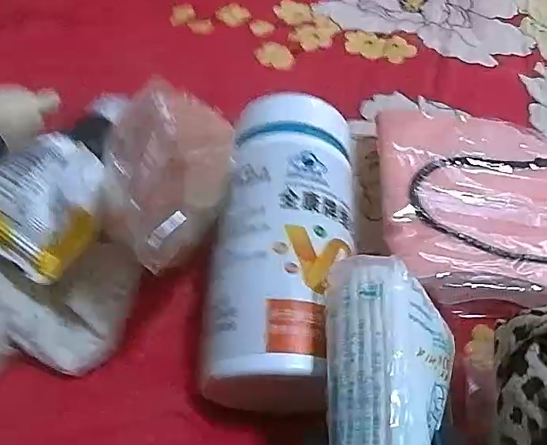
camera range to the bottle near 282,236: 14.5 cm.
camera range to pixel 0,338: 14.6 cm.
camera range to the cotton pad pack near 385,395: 10.1 cm.
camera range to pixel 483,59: 27.6 cm.
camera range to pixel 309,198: 15.5 cm.
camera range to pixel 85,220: 14.8 cm.
